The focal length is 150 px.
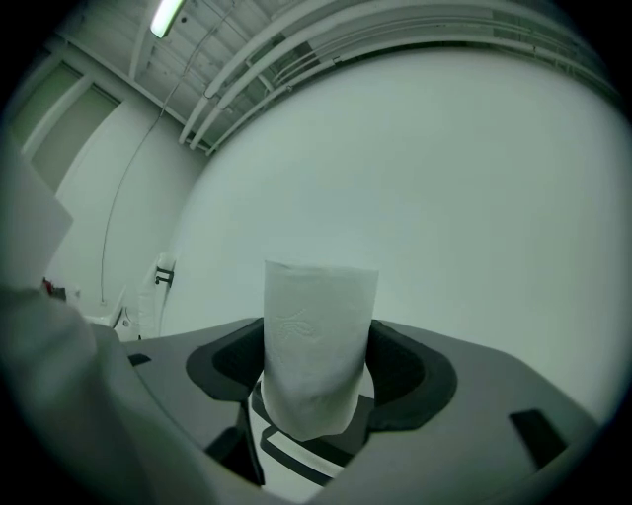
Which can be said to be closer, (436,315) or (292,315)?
(292,315)

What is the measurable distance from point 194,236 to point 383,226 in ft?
2.856

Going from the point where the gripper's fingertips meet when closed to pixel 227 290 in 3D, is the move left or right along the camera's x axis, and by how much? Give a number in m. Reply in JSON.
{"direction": "left", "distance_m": 0.214}

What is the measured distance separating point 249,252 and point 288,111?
31.36 inches

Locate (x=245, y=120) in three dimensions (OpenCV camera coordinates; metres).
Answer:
(-0.693, -1.273, 1.111)

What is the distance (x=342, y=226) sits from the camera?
0.767 feet

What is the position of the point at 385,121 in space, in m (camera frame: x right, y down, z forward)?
(0.160, -0.297, 0.263)

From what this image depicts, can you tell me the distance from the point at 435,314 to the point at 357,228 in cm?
15.3

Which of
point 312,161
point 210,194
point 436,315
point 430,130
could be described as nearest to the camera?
point 436,315

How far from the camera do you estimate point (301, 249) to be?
0.259 metres

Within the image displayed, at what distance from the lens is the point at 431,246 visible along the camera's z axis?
0.160 meters

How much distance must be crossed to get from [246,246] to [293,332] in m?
0.332

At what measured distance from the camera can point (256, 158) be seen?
0.542m

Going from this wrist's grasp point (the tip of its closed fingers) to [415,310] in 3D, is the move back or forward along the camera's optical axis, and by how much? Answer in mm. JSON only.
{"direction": "forward", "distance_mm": 42}

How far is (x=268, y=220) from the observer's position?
338mm

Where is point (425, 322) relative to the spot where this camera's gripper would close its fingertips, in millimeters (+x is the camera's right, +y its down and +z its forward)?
(131, 29, 32)

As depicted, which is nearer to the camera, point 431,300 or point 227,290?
point 431,300

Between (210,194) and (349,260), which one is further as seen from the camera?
(210,194)

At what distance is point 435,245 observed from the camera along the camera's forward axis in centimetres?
15.7

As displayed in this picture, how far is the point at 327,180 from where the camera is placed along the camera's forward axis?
285mm

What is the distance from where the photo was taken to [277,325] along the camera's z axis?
6.6cm

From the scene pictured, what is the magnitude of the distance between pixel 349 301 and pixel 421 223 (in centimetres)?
17.4

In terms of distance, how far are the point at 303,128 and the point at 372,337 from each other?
1.964 feet

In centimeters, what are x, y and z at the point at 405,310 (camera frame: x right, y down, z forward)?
(10.5, 7.1, 15.4)

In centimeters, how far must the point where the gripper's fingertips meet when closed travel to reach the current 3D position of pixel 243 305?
24.4

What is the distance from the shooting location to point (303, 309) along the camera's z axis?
6.3 cm

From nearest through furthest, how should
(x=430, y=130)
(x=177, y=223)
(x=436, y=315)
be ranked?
(x=436, y=315), (x=430, y=130), (x=177, y=223)
